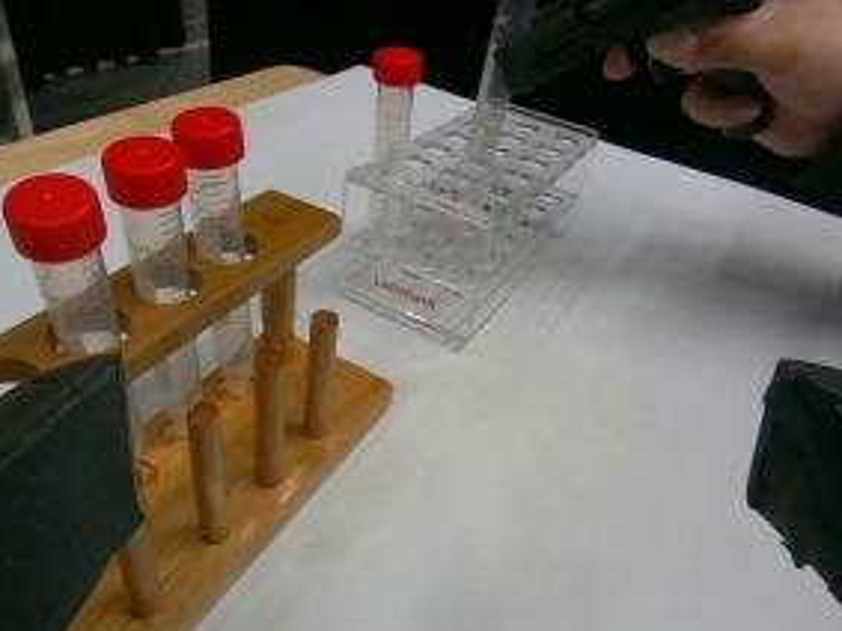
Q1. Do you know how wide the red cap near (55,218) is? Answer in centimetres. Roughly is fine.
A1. 2 centimetres

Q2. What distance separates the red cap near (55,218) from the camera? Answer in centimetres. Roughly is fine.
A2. 14 centimetres

